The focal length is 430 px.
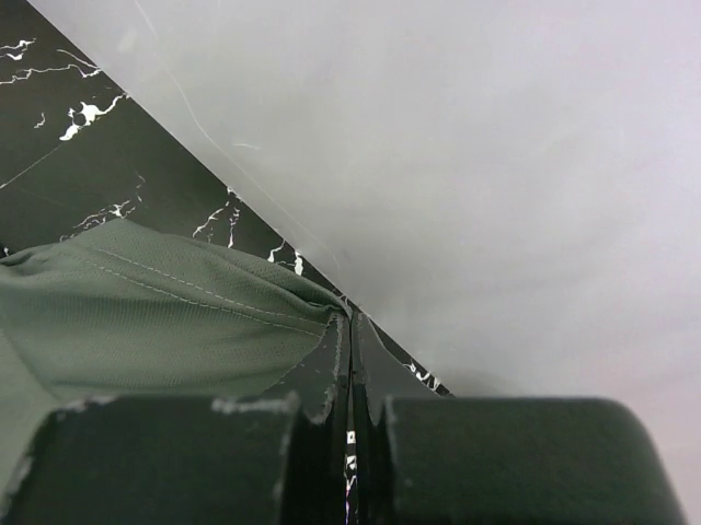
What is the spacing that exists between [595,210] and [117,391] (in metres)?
0.23

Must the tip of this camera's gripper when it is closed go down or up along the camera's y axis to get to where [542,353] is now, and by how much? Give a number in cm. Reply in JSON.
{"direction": "down", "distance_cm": 3.2}

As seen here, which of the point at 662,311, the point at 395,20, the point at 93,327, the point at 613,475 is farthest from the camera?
the point at 93,327

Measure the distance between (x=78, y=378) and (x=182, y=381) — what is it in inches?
1.89

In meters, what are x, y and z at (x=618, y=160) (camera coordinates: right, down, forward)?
(0.087, -0.036, 0.141)

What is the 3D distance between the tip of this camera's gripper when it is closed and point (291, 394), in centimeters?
7.0

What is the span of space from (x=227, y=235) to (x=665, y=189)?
8.36 inches

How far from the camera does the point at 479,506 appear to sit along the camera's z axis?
2.8 centimetres

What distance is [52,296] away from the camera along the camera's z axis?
200 millimetres

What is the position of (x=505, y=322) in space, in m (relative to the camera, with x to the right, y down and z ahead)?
(0.087, 0.032, 0.246)

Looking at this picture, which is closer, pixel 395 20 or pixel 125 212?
pixel 395 20

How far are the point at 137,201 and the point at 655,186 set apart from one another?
0.768ft

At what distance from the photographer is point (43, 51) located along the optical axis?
0.705ft

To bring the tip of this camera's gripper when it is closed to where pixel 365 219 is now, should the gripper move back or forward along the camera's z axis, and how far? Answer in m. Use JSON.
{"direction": "forward", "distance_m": 0.084}

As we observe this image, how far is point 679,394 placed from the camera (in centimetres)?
21.9

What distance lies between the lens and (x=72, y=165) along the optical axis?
21.3 centimetres

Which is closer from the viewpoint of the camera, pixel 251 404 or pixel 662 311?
pixel 251 404

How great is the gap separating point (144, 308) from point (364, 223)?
0.12 meters

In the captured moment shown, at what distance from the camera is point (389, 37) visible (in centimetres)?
14.7

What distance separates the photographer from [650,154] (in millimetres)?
135

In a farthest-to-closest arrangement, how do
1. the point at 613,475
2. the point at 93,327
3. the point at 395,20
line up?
the point at 93,327 > the point at 395,20 > the point at 613,475

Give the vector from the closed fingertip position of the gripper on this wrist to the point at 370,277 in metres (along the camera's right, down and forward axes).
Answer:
(0.012, -0.013, 0.128)

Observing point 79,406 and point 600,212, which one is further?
point 600,212

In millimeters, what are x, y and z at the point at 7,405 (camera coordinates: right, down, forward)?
(-154, 61, 187)

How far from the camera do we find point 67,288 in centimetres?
20.2

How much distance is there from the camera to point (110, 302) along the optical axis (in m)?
0.21

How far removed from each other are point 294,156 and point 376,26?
0.290 ft
